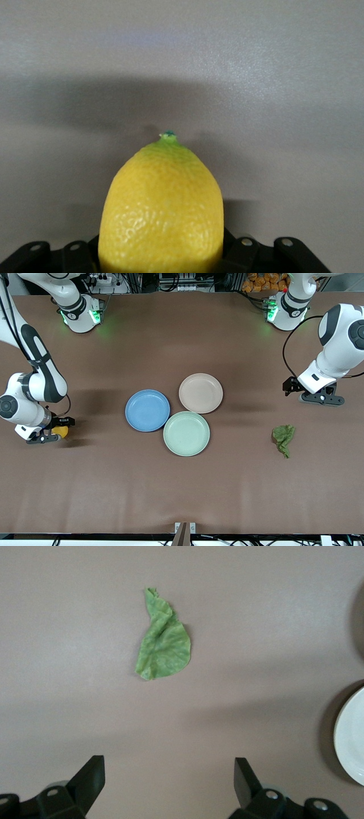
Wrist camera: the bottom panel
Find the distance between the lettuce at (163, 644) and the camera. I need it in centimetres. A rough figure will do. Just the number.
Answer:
35
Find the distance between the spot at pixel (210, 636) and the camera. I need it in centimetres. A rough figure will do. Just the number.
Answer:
36
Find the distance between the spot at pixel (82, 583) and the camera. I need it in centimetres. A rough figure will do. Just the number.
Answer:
35
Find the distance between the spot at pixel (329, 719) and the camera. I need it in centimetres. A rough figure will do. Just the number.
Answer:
38
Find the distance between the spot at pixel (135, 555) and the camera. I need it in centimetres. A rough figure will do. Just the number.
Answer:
35
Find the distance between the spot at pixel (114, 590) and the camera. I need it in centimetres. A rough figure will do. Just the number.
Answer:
36
